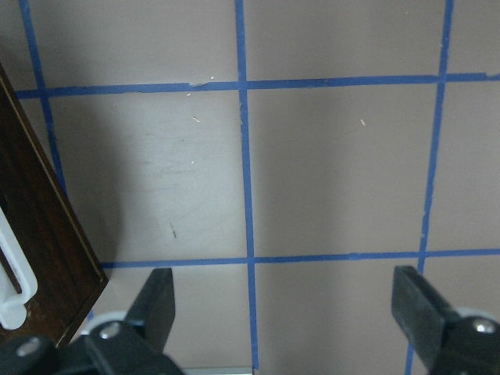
- the handle @ x=12, y=310 separation from fingertips: 303 mm
